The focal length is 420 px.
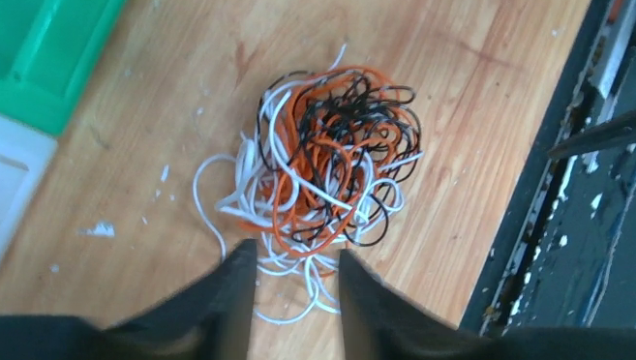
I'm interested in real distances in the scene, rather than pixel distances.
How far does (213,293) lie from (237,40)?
0.17 metres

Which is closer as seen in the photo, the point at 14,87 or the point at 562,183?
the point at 14,87

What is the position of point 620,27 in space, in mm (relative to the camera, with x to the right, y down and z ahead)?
(238, -120, 344)

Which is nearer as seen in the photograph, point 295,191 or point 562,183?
point 295,191

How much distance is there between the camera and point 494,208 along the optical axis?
0.958ft

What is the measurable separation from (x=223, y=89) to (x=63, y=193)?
0.317 feet

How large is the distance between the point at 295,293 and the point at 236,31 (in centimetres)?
15.1

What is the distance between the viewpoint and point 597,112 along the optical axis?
1.088 feet

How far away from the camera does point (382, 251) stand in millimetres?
260

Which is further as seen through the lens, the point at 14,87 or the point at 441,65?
the point at 441,65

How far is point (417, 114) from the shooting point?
0.891ft

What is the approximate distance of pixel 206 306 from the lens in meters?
0.08

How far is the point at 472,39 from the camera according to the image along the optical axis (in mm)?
289

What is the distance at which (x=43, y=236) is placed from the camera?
0.639 ft

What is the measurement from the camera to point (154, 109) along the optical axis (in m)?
0.21

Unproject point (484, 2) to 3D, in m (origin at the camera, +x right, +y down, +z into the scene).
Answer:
(0.113, -0.120, 0.293)

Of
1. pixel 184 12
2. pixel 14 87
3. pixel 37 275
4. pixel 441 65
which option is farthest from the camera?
pixel 441 65

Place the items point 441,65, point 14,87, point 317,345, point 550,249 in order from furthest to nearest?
point 550,249, point 441,65, point 317,345, point 14,87

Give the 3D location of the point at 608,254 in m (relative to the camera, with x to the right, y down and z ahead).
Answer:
(0.223, 0.057, 0.327)

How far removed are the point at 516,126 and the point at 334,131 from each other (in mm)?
170

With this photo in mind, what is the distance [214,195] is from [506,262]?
21.2 centimetres

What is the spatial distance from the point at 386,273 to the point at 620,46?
10.51 inches

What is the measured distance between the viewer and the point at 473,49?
0.29 meters
